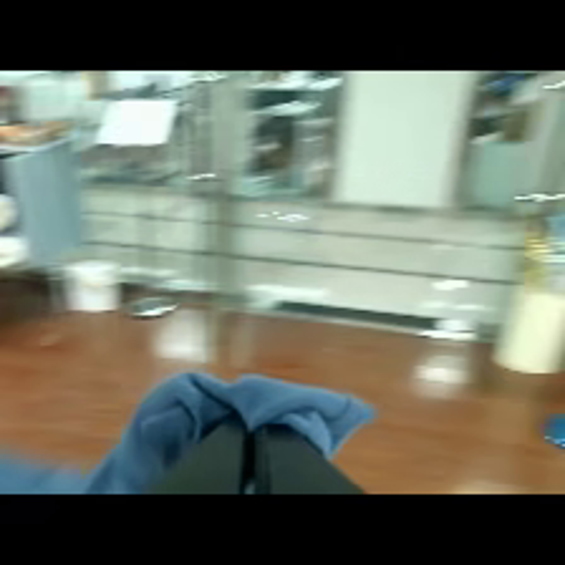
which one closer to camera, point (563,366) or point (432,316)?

Point (563,366).

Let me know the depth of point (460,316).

1.62 m.

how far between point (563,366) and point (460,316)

0.32 m.

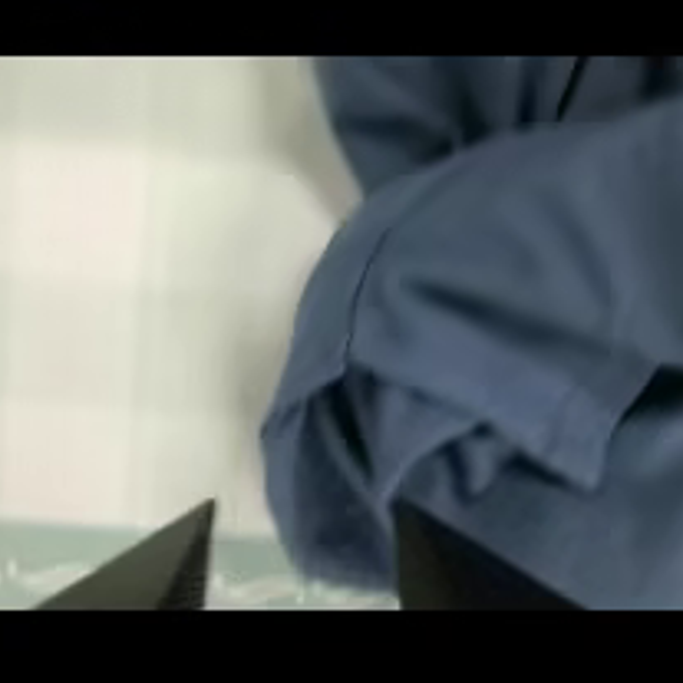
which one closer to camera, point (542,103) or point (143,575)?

Point (143,575).

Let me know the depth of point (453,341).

0.17 m.

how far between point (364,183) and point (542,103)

0.06 m.

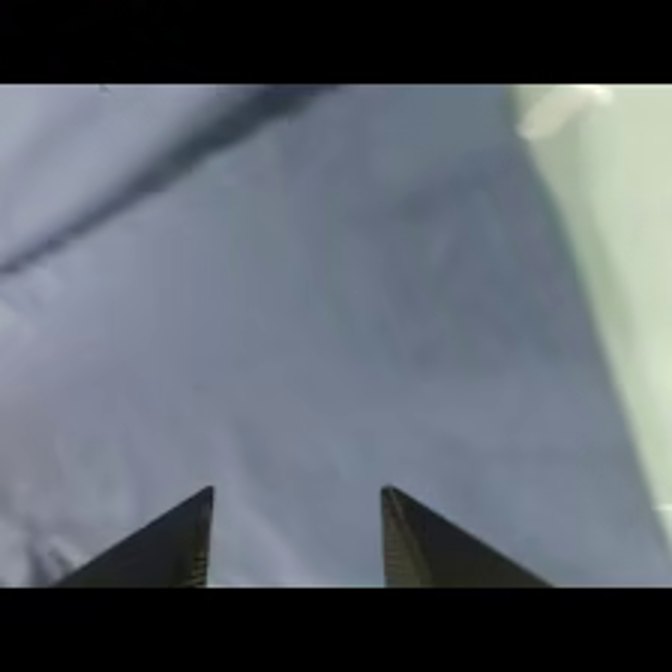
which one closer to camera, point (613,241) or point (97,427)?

Point (613,241).

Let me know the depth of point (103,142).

0.34 m.

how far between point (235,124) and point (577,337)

0.16 m.

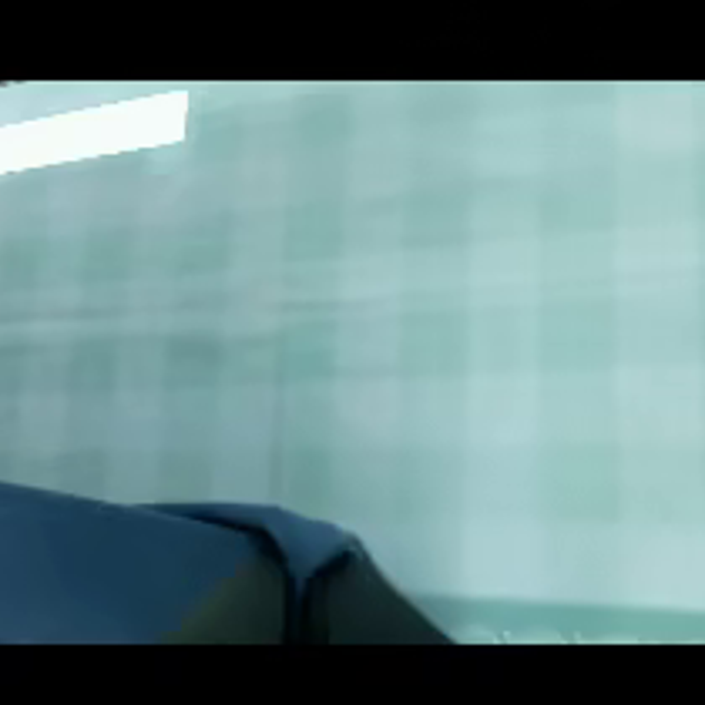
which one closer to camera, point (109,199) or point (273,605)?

Point (273,605).

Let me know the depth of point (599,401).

0.41 m.

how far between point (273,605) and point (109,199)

0.46 m.

